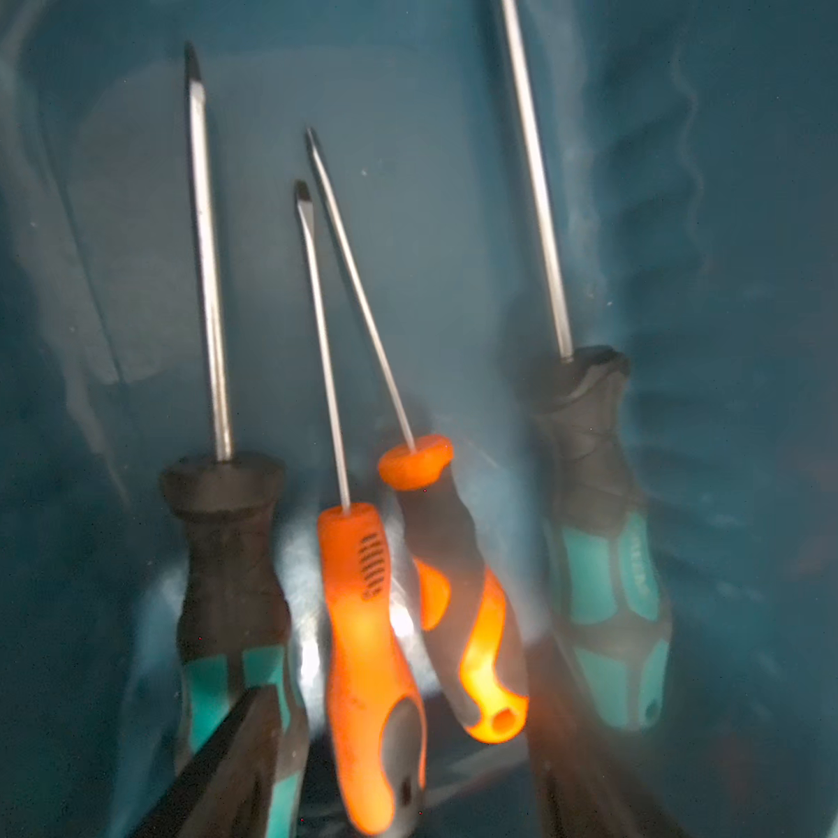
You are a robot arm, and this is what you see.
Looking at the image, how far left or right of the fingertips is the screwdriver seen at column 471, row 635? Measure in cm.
Taken left-right from the claw, the screwdriver seen at column 471, row 635 is located 1.5 centimeters right.
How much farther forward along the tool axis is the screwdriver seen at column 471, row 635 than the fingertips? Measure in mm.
For the fingertips to be even with the screwdriver seen at column 471, row 635, the arm must advance 17 millimeters.
